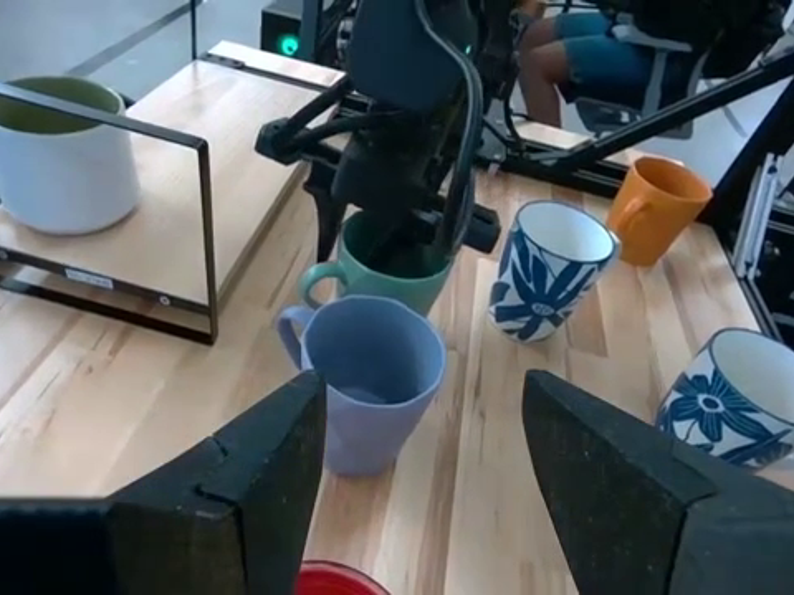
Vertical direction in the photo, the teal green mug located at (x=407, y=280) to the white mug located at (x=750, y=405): down.
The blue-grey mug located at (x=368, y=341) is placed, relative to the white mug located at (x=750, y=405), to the left in this shot.
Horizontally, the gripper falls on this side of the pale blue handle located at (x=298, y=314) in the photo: right
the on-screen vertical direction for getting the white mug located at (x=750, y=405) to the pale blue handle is up
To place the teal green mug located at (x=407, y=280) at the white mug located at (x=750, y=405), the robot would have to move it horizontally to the right in the image.
